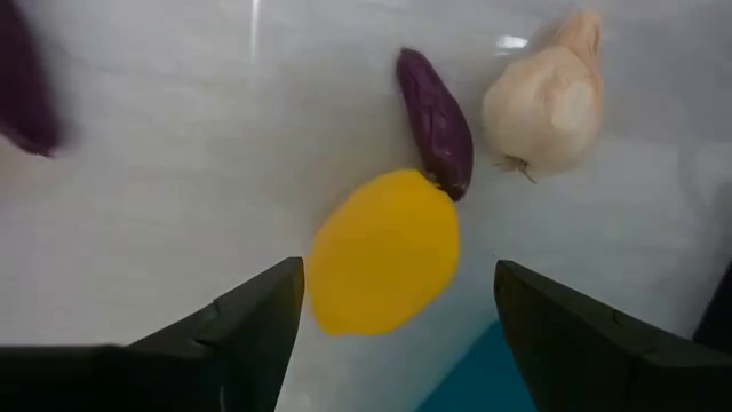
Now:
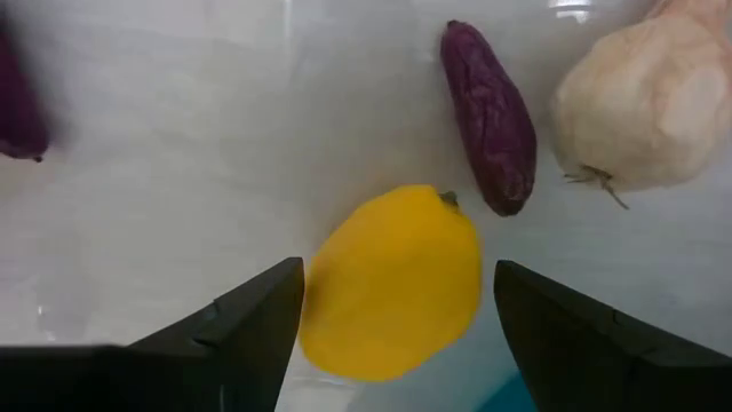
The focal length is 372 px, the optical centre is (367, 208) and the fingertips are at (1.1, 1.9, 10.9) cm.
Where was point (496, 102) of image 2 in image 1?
[440, 109]
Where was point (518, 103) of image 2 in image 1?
[456, 110]
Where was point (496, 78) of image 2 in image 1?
[439, 91]
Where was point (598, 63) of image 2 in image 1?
[509, 80]
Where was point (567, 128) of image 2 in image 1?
[491, 127]
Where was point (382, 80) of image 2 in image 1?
[349, 94]
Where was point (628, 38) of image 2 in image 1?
[529, 63]
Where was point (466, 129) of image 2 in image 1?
[417, 132]
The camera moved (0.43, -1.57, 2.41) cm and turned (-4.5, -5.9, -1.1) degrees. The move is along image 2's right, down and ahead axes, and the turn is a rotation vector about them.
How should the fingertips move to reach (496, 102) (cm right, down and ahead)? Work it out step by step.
Match in image 1: (440, 109)
Lens distortion: small
Corrected for the turn = (440, 109) rotated by (4.5, 5.9, 1.1) degrees = (485, 76)
Disparity in y = 76 - 102 = -26 px
Pixels from centre = 76 - 208 = -132 px
Depth = (focal length * move down - pixels from centre * move ahead) / disparity = (372 * (-1.57) - (-132) * 2.41) / (-26) = (-584.04 - (-318.12)) / (-26) = -265.92 / (-26) = 10.2 cm
Right of the camera = (x - centre x) * depth / focal length = (496 - 367) * 10.2 / 372 = 3.5 cm
Down from the camera = (y - centre y) * depth / focal length = (102 - 208) * 10.2 / 372 = -2.9 cm
From the fingertips = (right, down, depth) - fingertips = (3.5, -2.9, 10.2) - (1.1, 1.9, 10.9) = (2.4, -4.8, -0.7) cm
Between the fingers? no
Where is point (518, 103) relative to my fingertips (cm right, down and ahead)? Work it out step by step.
Match in image 1: (456, 110)
Lens distortion: small
Corrected for the turn = (456, 110) rotated by (4.5, 5.9, 1.1) degrees = (503, 77)
Disparity in y = 77 - 103 = -26 px
Pixels from centre = 77 - 208 = -131 px
Depth = (focal length * move down - pixels from centre * move ahead) / disparity = (372 * (-1.57) - (-131) * 2.41) / (-26) = (-584.04 - (-315.71)) / (-26) = -268.33 / (-26) = 10.3 cm
Right of the camera = (x - centre x) * depth / focal length = (518 - 367) * 10.3 / 372 = 4.2 cm
Down from the camera = (y - centre y) * depth / focal length = (103 - 208) * 10.3 / 372 = -2.9 cm
From the fingertips = (right, down, depth) - fingertips = (4.2, -2.9, 10.3) - (1.1, 1.9, 10.9) = (3.1, -4.8, -0.6) cm
Between the fingers? no
